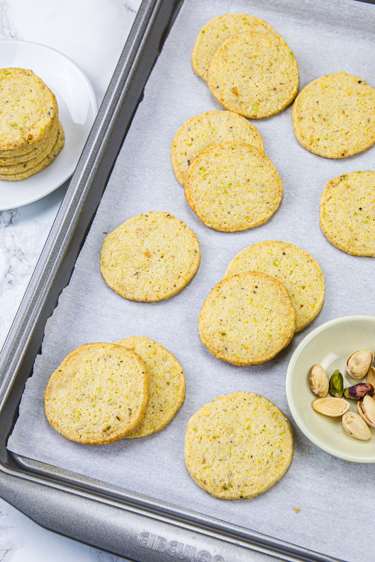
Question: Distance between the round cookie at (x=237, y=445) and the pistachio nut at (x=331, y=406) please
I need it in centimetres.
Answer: About 5.6 cm

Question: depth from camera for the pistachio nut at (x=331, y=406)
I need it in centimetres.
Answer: About 39.7 cm

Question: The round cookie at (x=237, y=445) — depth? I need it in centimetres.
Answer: About 40.3 cm

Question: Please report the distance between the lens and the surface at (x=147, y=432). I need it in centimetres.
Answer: About 40.9 cm

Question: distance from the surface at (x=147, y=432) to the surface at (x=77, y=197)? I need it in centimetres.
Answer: About 14.9 cm

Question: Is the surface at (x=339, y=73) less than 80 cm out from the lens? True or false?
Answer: True

